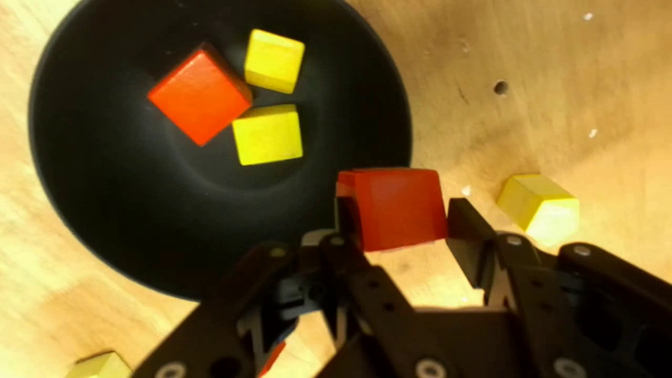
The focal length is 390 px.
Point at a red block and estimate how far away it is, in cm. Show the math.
Pixel: (201, 96)
Opposite edges: (174, 122), (232, 70)
Apparent size = sqrt((232 - 174)^2 + (122 - 70)^2) = 78 px
Physical size: about 4.1 cm
Distance = focal length * physical size / apparent size = 390 * 4.1 / 78 = 20.5 cm
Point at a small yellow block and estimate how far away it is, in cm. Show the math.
Pixel: (274, 58)
Opposite edges: (247, 55), (300, 68)
Apparent size = sqrt((300 - 247)^2 + (68 - 55)^2) = 55 px
Physical size: about 2.8 cm
Distance = focal length * physical size / apparent size = 390 * 2.8 / 55 = 19.9 cm
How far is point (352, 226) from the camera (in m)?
0.145
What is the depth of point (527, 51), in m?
0.245
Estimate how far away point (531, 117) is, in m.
0.267
